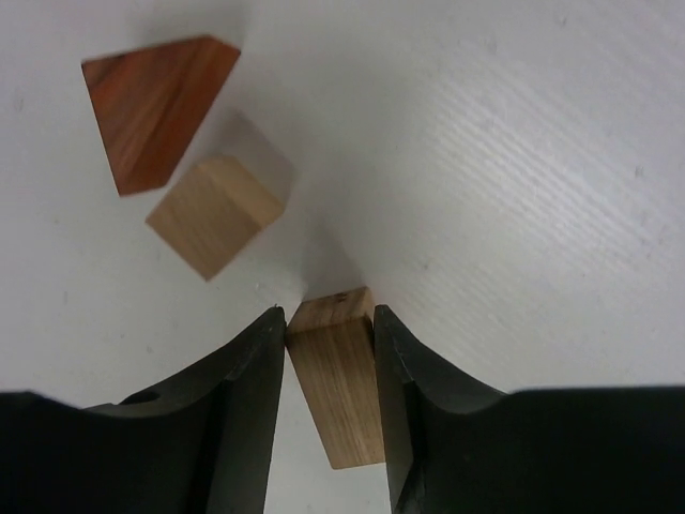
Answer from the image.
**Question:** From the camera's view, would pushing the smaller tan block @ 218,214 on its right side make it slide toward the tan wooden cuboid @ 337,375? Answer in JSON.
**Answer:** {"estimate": "no"}

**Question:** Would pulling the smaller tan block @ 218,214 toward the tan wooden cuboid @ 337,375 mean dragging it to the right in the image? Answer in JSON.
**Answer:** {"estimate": "yes"}

